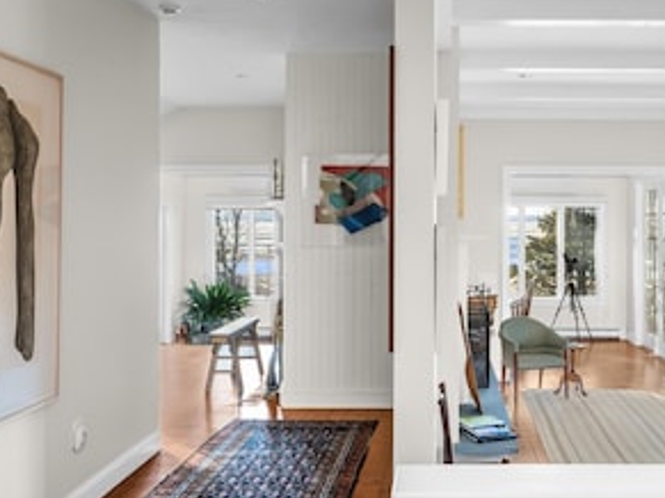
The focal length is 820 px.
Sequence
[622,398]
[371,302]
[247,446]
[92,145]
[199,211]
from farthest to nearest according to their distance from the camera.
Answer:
[199,211] > [622,398] > [371,302] > [247,446] > [92,145]

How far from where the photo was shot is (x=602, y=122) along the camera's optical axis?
8378 mm

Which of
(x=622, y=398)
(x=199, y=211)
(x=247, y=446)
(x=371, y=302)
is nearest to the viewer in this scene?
(x=247, y=446)

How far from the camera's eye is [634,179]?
1071 cm

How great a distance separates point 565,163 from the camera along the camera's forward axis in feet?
27.5

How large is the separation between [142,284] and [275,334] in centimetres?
214

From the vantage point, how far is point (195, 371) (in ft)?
25.3

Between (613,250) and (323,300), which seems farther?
(613,250)

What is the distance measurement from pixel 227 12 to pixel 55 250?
179 cm

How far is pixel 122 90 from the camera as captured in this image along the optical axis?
14.0ft

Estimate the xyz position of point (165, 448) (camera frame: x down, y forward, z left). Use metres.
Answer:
(1.15, 4.96, 0.94)

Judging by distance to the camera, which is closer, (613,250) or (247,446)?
(247,446)

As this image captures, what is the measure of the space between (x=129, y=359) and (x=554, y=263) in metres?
8.09

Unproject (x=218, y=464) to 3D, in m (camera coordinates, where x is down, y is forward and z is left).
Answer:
(1.15, 4.55, 0.59)

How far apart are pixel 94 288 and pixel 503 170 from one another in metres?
5.42

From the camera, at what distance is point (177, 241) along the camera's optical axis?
10.1 meters

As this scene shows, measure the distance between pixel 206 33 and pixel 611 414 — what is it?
14.6 feet

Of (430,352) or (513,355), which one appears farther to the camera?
(513,355)

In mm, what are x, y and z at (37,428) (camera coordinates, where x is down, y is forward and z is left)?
(707, 3482, 1150)

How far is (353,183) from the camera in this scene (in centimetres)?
572

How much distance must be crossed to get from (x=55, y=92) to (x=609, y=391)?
19.6ft

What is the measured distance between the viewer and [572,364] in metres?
8.19

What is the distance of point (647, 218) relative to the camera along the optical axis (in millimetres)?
9822
